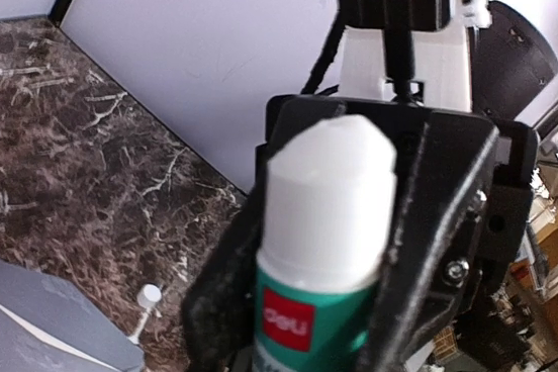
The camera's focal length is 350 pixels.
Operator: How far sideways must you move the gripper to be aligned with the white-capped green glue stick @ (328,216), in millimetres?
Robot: right by 6
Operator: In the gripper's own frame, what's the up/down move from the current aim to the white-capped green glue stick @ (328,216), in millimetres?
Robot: up by 61
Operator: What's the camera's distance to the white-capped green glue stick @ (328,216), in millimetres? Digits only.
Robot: 48
